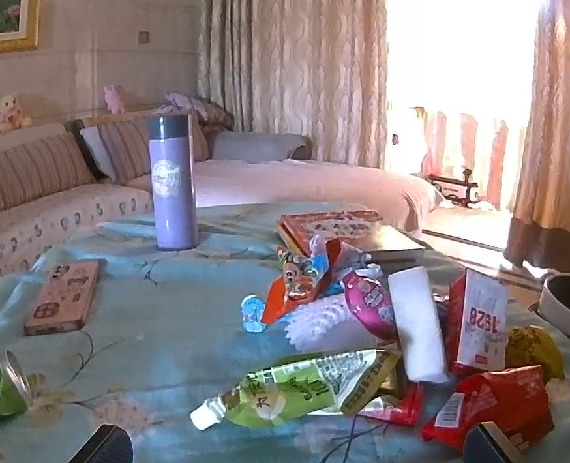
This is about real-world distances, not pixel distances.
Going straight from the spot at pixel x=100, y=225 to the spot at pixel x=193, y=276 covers 1.1 feet.
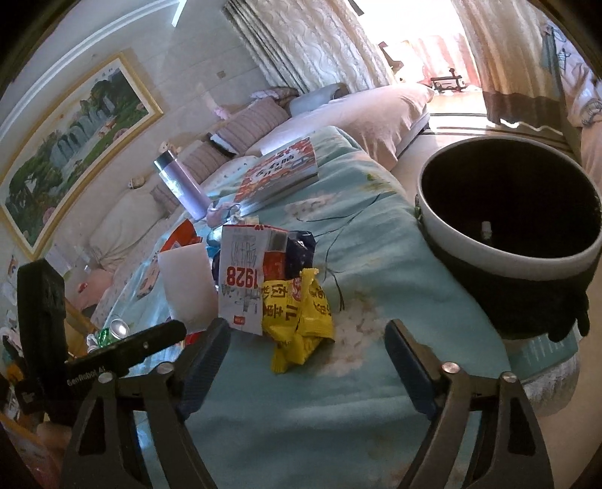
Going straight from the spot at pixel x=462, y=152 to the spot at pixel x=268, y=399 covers 1.0 feet.
